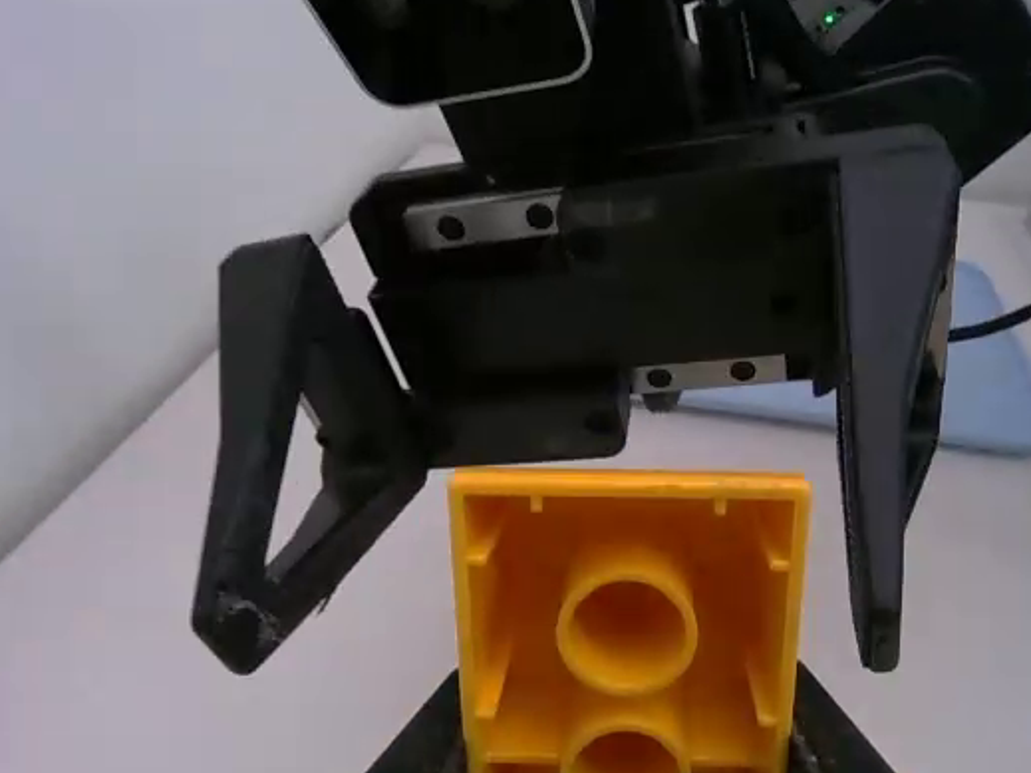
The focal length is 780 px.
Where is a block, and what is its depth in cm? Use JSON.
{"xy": [628, 601], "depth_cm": 8.2}
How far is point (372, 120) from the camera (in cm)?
77.5
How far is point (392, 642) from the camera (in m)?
0.372
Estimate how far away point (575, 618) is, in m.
0.076
